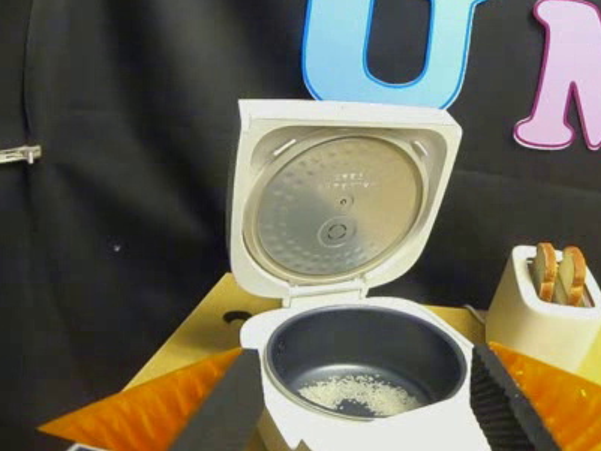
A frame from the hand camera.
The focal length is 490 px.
### Quick one: the rice cooker located at x=373, y=426 nearer the lens than the spot at x=180, y=194?
Yes.

### Tell me the distance from the viewpoint to the spot at x=90, y=327. Tell me briefly.
About 991 mm from the camera.

### closest to cam between the spot at x=519, y=150 and the spot at x=552, y=439? Answer in a sentence.
It's the spot at x=552, y=439.

### Which has the lower depth value, the spot at x=240, y=261 or the spot at x=522, y=77? Answer in a sentence.
I'd say the spot at x=240, y=261.

### Tell me the distance from the camera to the spot at x=583, y=90. Answer in a sentence.
The depth is 679 mm.

### Length of the straight line joining the rice cooker located at x=373, y=426 and the spot at x=240, y=261? Tell me briefly.
Just about 226 mm.

